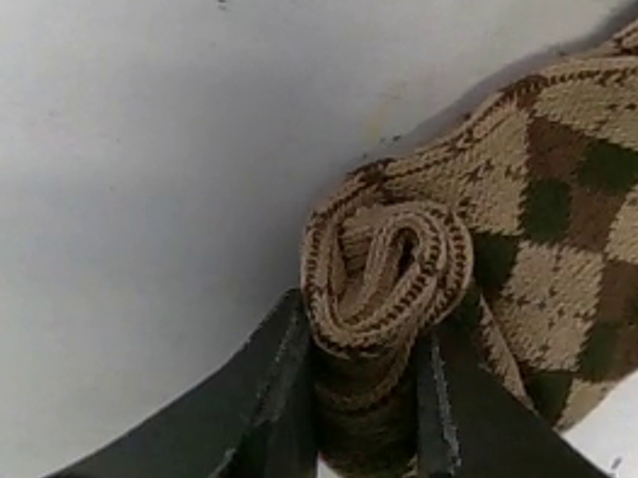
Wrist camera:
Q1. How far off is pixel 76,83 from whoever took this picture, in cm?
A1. 12.9

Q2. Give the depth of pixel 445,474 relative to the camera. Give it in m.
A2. 0.084

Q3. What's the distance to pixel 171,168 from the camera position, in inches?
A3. 5.5

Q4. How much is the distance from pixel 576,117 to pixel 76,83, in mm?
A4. 75

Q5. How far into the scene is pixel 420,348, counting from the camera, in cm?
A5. 12.7

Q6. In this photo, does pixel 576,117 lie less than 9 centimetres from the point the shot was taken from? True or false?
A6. False.

